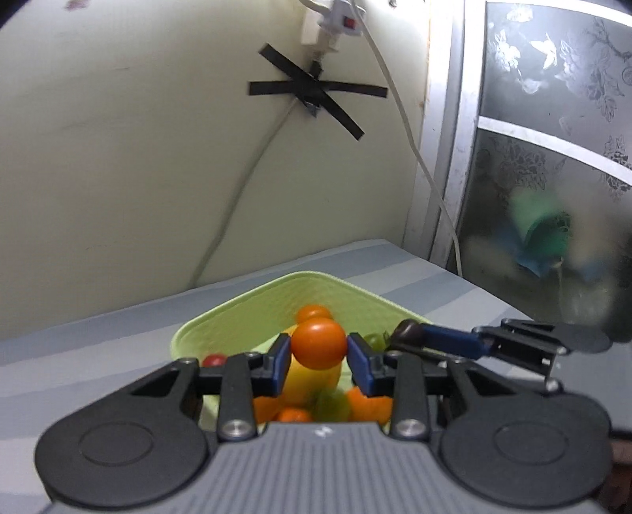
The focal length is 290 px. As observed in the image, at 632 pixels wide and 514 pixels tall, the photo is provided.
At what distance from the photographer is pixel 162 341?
10.56 inches

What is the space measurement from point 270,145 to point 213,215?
114 mm

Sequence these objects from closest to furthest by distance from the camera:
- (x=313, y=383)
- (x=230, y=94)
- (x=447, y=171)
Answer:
1. (x=313, y=383)
2. (x=230, y=94)
3. (x=447, y=171)

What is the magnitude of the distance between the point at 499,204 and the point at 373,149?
24.8 cm

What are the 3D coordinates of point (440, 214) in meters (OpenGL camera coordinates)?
(0.234, 0.116, -0.547)

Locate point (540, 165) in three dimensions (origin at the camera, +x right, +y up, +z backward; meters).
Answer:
(0.357, 0.175, -0.363)

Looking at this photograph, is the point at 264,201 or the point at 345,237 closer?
the point at 264,201

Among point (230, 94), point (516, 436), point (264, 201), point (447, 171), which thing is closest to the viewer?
point (516, 436)

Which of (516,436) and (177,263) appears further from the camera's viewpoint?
(177,263)

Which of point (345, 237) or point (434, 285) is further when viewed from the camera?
point (345, 237)

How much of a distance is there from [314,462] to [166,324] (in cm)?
30.0

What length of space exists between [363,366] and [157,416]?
7.9 centimetres

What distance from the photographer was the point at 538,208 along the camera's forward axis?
15.42 inches

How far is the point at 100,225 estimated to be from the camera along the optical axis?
264 millimetres

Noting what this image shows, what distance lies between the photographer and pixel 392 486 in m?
0.043

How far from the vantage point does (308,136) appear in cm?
37.0

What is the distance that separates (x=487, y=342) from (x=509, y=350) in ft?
0.052

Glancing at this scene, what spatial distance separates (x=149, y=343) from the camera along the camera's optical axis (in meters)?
0.262

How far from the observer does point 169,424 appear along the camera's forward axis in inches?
2.21

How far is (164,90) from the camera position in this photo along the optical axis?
9.46 inches

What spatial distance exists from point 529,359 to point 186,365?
0.596ft

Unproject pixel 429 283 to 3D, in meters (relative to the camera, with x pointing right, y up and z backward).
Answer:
(0.150, -0.015, -0.396)

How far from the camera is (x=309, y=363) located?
0.135 metres
